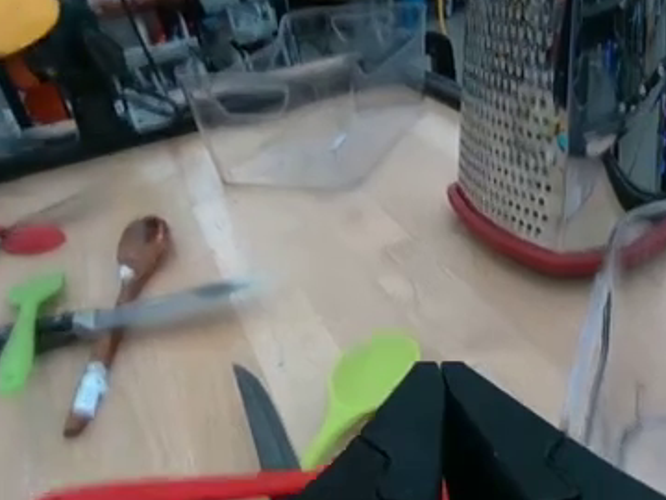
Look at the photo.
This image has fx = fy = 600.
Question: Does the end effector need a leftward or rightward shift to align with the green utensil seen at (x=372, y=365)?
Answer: Left

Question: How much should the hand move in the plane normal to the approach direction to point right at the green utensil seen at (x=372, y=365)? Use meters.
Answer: 0.014 m to the left; 0.100 m down

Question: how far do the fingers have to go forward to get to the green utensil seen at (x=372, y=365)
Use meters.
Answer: Roughly 0.192 m

